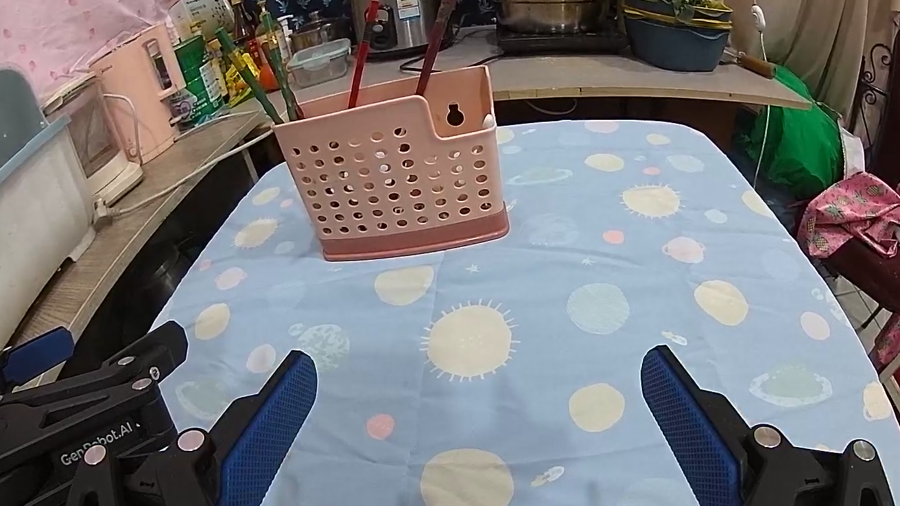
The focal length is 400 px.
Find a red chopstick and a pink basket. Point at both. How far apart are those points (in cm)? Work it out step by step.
Red chopstick: at (371, 10), depth ≈ 29.2 cm
Pink basket: at (397, 173), depth ≈ 32.2 cm
Offset in the image plane ≈ 14.4 cm
Depth offset = 32.2 − 29.2 = 3.0 cm
Straight-line distance = √(offset in the image plane² + depth offset²) = √(14.4² + 3.0²) = 14.7 cm
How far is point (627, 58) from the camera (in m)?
0.738
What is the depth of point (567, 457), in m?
0.207
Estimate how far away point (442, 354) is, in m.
0.278
